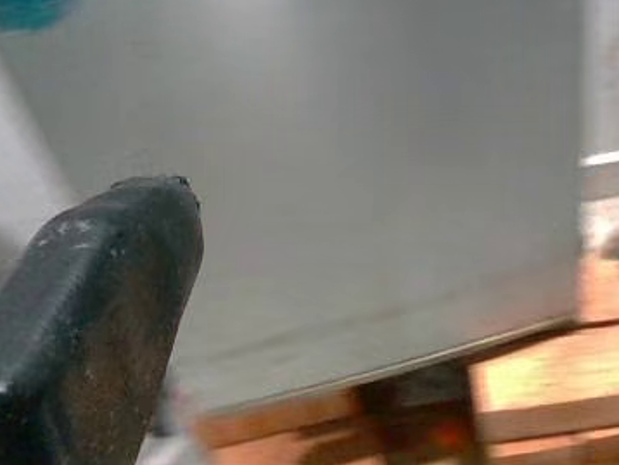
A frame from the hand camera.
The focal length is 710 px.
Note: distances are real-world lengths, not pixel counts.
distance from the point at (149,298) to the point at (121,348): 0.01 m
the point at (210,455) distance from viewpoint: 0.94 m
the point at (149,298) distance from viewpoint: 0.08 m
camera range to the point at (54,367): 0.06 m
